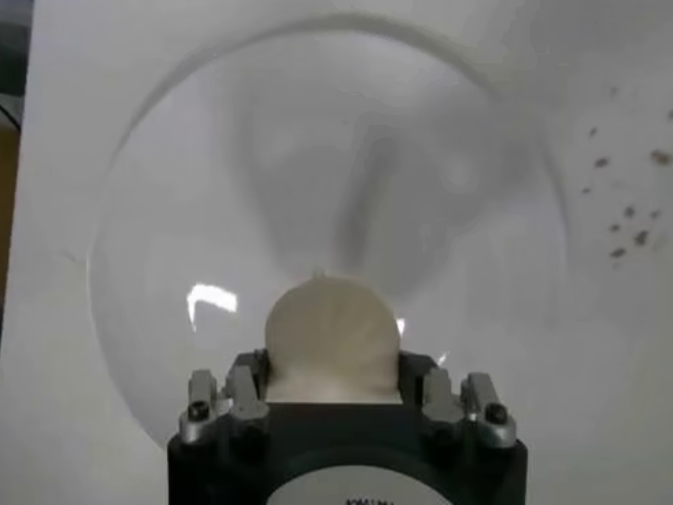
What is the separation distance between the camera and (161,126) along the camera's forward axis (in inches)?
11.07

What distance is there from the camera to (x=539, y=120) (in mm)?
316

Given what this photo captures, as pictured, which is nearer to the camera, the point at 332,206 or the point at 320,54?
the point at 320,54

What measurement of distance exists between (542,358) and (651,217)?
0.12 meters

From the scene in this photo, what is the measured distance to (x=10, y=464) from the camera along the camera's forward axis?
1.047 ft

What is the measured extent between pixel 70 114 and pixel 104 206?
0.256 ft

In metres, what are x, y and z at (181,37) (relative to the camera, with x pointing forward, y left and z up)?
(0.301, 0.106, 0.147)

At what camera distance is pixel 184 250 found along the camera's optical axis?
0.30 m

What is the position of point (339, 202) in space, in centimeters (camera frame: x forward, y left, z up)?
(31.2, -0.1, 3.5)

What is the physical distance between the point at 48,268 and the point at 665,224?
0.44 meters

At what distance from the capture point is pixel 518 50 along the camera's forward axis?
31.1 centimetres

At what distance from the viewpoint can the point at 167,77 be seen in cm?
30.3

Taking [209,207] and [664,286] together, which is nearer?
[209,207]

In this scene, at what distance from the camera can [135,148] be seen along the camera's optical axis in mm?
280

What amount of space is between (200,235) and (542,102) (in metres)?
0.25

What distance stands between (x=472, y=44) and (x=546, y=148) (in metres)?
0.09

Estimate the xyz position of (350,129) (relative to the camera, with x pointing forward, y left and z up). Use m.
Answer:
(0.302, -0.009, 0.082)

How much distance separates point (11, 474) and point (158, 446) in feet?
0.43

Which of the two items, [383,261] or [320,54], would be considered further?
[383,261]

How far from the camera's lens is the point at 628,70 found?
0.32 metres

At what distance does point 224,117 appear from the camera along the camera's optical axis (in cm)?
28.9
